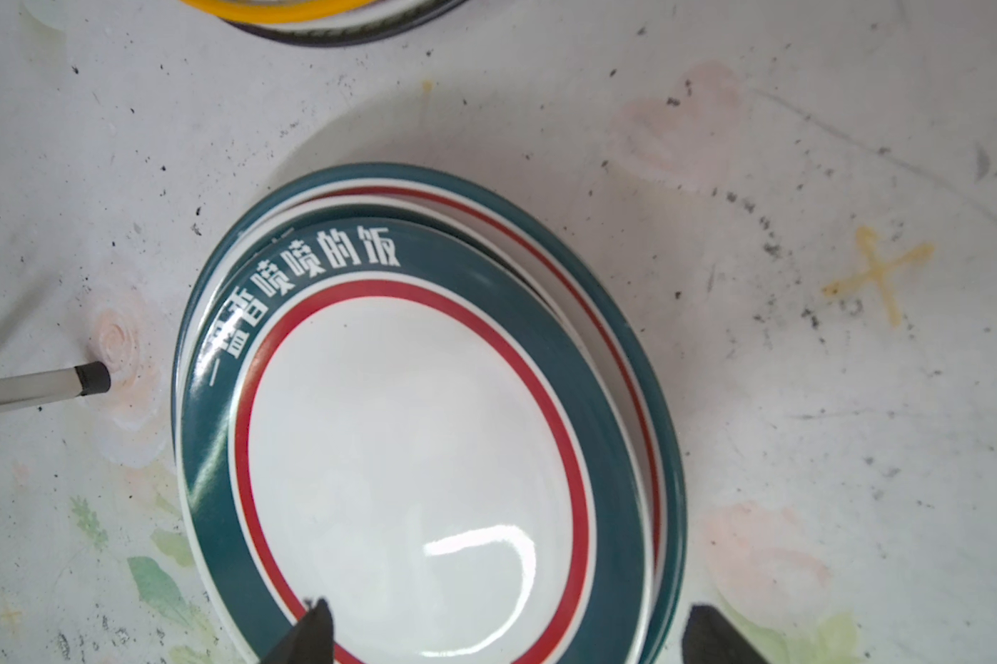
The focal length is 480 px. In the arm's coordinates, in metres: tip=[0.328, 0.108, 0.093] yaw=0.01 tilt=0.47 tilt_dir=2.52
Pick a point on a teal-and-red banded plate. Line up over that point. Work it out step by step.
Teal-and-red banded plate: at (406, 455)
Going straight down, the gripper lands at: (573, 503)
Offset right in the image ≈ -0.068 m
Offset up in the image ≈ 0.001 m
Image right, in the arm's axes = (cos(yaw), sin(yaw)) = (cos(0.01), sin(0.01)) = (1.000, 0.010)
Image up, in the arm's axes = (-sin(yaw), cos(yaw)) = (-0.010, 1.000)
Move = offset right × image right + offset up × image up = -0.068 × (1.000, 0.010) + 0.001 × (-0.010, 1.000) = (-0.068, 0.000) m
New position = tip + move = (0.328, 0.108) + (-0.068, 0.000) = (0.260, 0.108) m
Length of the move = √((-0.068)² + 0.000²) = 0.068 m
Lined up before the move (within 0.02 m)? 0.068 ≥ 0.02, so no
